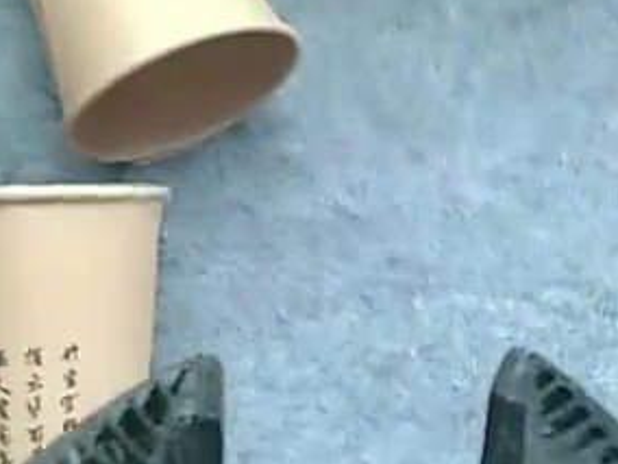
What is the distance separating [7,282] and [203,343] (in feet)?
0.29

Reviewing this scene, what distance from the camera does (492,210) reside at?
1.076ft

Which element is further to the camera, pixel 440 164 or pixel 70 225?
pixel 440 164

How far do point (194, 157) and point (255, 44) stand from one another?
0.05 m

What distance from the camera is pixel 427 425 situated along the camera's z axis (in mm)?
316

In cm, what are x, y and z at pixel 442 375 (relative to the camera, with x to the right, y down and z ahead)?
(4.3, 4.6, 31.9)

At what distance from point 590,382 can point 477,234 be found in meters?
0.06

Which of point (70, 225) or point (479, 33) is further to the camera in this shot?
point (479, 33)

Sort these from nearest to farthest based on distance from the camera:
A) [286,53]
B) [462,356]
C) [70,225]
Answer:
1. [70,225]
2. [286,53]
3. [462,356]

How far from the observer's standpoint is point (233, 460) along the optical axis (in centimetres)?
30.7

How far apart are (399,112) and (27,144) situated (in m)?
0.12

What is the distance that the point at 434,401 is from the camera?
1.040ft

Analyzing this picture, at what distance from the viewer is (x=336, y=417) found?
313 mm

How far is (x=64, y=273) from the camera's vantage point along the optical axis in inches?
9.29

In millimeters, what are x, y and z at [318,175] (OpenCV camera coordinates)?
(3, -19, 322)

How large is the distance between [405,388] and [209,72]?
11.9 centimetres

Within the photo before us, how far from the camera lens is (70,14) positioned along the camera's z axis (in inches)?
10.35

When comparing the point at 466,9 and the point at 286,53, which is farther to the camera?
the point at 466,9

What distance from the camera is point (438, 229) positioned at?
32.5 centimetres

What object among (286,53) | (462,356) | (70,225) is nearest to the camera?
(70,225)

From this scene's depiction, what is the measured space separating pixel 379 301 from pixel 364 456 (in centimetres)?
4.9

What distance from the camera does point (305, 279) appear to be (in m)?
0.32

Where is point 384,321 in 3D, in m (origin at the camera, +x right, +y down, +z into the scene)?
(0.024, 0.029, 0.319)
